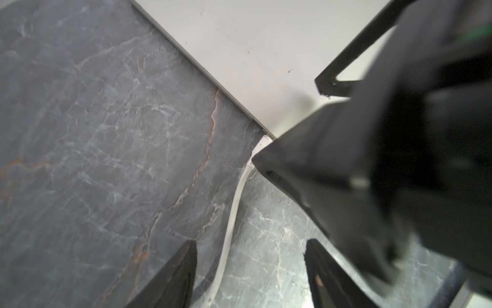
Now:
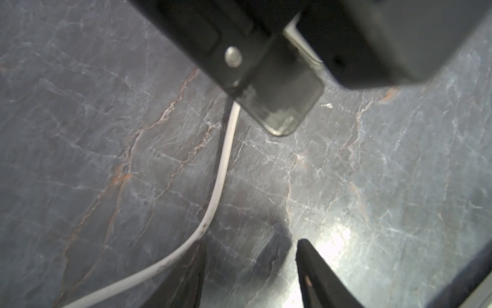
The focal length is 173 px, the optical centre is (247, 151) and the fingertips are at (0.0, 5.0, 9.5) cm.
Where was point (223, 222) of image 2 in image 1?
[226, 292]
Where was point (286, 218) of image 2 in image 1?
[277, 285]
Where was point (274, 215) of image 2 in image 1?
[267, 282]
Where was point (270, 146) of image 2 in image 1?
[263, 222]
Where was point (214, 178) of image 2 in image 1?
[219, 252]
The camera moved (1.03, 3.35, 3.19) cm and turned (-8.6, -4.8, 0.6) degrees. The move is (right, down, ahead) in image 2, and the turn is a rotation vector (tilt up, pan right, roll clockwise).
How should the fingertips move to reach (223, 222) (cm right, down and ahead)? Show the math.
Match in image 1: (226, 292)
Lens distortion: small, but non-square pixels can throw off triangulation
Estimated depth ≈ 10.0 cm
Right of the camera ≈ -1.3 cm
Down from the camera ≈ 3.8 cm
Offset = (right, down, depth) - fingertips = (-1.3, 3.8, 10.0) - (0.0, 5.0, 9.5) = (-1.3, -1.2, 0.5) cm
Between the fingers? maybe
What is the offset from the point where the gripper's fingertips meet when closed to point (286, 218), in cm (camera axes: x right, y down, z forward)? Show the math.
Match in image 1: (277, 285)
Lens distortion: small, but non-square pixels can throw off triangulation
Estimated depth ≈ 10.4 cm
Right of the camera ≈ 2.4 cm
Down from the camera ≈ 3.8 cm
Offset = (right, down, depth) - fingertips = (2.4, 3.8, 10.4) - (0.0, 5.0, 9.5) = (2.4, -1.2, 0.9) cm
Between the fingers? maybe
